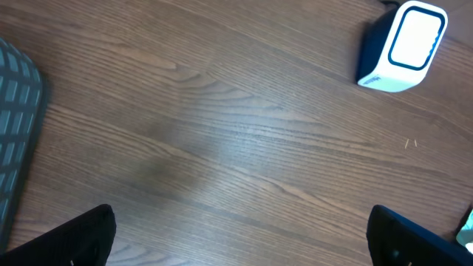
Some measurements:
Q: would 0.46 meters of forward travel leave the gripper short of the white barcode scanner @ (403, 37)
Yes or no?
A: no
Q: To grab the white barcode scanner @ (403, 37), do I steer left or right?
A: right
